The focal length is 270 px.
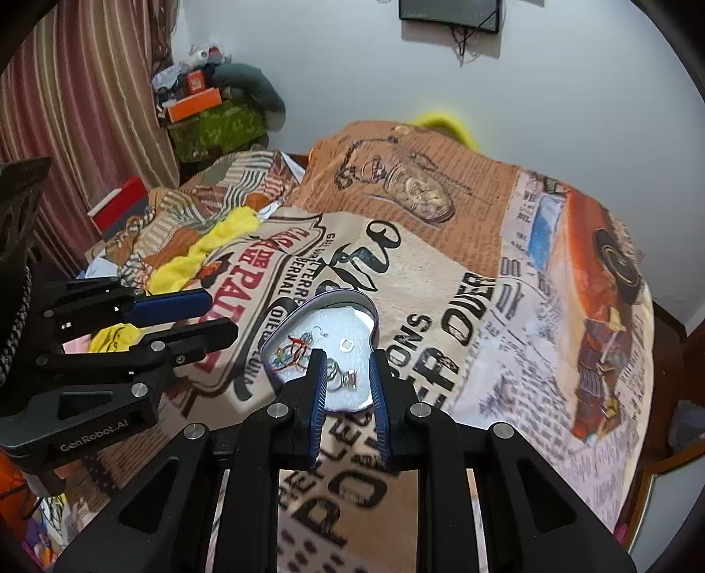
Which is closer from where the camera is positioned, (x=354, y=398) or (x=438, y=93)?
(x=354, y=398)

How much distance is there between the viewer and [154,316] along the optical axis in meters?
0.12

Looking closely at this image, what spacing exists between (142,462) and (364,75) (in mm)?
1452

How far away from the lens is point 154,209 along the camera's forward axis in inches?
28.97

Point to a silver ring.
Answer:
(350, 377)

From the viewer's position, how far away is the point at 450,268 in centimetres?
31.2

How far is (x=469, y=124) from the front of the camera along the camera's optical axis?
940mm

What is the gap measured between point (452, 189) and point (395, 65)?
911mm

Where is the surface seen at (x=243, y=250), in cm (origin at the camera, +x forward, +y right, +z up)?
(30.4, -11.9, 4.9)

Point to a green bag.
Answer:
(212, 124)

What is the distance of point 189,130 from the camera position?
111.3cm

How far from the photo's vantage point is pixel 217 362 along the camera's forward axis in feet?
0.74

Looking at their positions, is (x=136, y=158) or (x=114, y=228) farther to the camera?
(x=136, y=158)

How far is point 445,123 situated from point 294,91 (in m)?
0.83

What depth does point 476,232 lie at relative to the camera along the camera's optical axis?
396 millimetres

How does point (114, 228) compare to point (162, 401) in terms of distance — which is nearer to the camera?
point (162, 401)

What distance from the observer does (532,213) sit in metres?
0.45

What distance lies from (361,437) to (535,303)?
0.844ft

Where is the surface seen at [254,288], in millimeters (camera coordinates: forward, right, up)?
(276, -94, 3)
